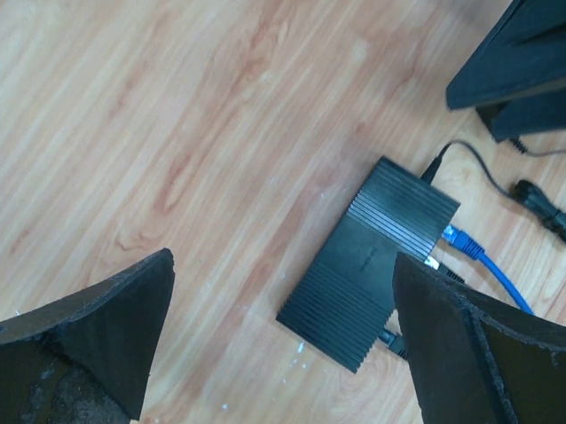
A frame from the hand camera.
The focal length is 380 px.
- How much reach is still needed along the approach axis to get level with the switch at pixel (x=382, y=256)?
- 6.4 cm
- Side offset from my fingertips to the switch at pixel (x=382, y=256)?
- 6.8 cm to the right
